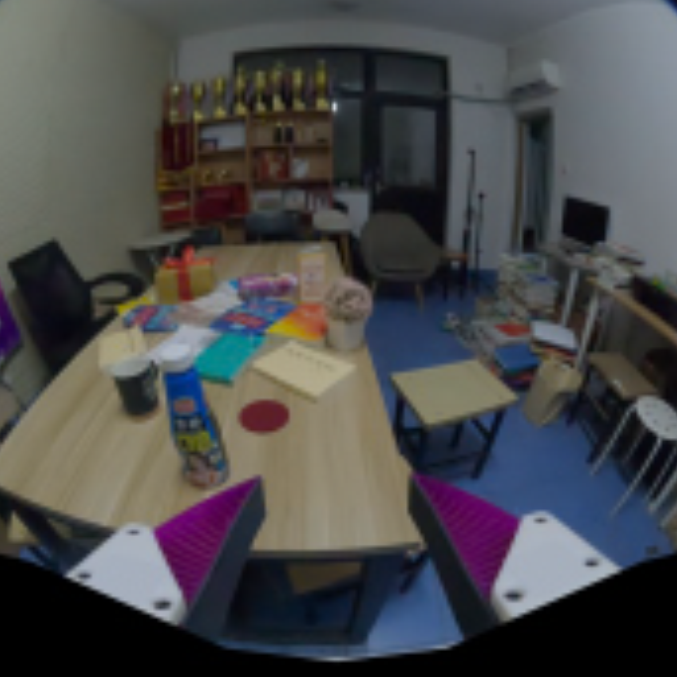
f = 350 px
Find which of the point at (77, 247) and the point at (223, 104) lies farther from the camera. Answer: point at (223, 104)
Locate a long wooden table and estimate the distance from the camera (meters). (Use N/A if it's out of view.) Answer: (310, 461), 0.5 metres
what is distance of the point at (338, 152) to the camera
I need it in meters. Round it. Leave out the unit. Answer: 3.3
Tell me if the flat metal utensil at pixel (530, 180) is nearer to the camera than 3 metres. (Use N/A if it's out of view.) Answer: N/A
